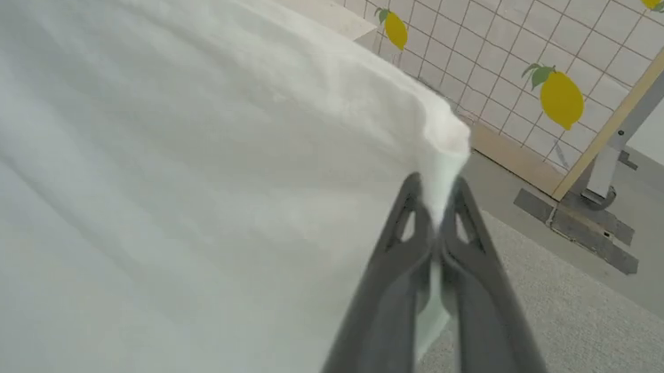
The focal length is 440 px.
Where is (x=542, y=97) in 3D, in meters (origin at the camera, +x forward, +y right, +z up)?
(0.682, 0.354, 0.150)

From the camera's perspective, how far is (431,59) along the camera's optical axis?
2.600 ft

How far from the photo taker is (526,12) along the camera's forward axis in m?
0.617

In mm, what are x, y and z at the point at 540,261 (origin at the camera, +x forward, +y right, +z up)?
(289, 144, -53)

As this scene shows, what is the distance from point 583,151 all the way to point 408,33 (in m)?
0.384

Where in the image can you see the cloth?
(439, 152)

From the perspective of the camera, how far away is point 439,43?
2.491 feet

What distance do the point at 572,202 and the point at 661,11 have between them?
393mm

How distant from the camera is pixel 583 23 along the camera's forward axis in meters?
0.569

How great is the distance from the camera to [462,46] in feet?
2.395

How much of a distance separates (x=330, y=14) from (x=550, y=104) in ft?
1.454

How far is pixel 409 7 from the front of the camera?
0.755 meters

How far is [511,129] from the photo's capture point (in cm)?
76.3

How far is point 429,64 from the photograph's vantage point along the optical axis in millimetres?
801
